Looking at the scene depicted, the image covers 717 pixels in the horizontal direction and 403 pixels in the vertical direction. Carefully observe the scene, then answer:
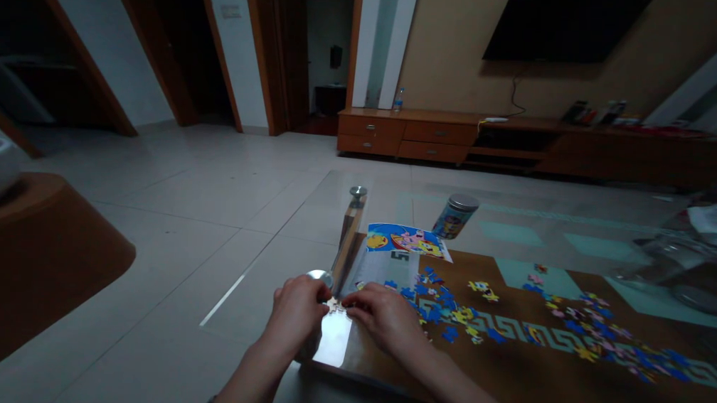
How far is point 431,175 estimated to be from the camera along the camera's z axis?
1696 millimetres

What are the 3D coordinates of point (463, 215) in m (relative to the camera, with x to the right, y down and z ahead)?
(0.198, 0.035, 0.451)

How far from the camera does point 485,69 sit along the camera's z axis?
1.521m

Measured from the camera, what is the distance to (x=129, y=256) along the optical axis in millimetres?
773

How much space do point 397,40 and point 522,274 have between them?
189.5cm

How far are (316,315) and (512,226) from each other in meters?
0.513

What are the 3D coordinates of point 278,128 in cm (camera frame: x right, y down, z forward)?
(-85.4, -102.9, 222.2)

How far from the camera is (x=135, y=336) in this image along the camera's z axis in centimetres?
58.6

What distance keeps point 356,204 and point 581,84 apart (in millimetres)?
1980

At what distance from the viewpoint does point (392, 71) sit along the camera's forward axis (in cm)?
159.0

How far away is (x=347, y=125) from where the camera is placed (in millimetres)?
1581

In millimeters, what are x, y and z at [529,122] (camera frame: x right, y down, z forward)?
(1172, -729, 1628)

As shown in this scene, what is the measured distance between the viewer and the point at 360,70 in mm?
1599

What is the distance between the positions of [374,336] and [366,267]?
497 mm

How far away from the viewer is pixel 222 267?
809 millimetres

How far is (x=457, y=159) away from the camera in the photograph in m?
1.797

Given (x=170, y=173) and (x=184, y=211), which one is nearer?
(x=184, y=211)

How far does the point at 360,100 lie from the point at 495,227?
66.57 inches

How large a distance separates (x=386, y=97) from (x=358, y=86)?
24.9cm
